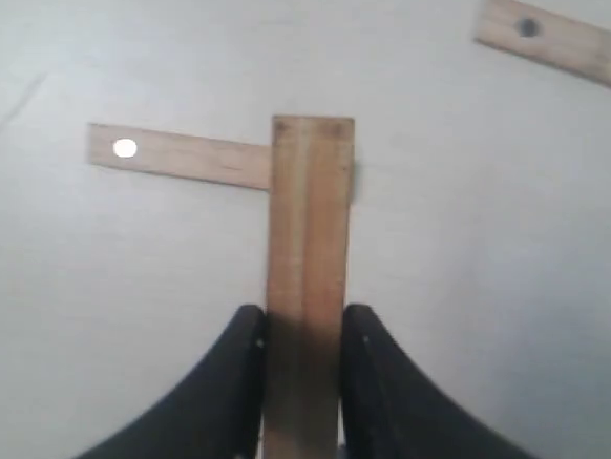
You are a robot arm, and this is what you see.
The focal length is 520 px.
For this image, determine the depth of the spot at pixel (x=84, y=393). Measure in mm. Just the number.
232
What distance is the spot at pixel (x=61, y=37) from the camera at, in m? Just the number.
0.227
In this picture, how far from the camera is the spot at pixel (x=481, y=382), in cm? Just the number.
20.5
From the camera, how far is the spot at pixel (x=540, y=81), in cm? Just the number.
19.8
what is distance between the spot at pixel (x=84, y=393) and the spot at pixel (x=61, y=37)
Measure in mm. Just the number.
156
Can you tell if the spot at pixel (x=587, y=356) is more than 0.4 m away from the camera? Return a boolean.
false
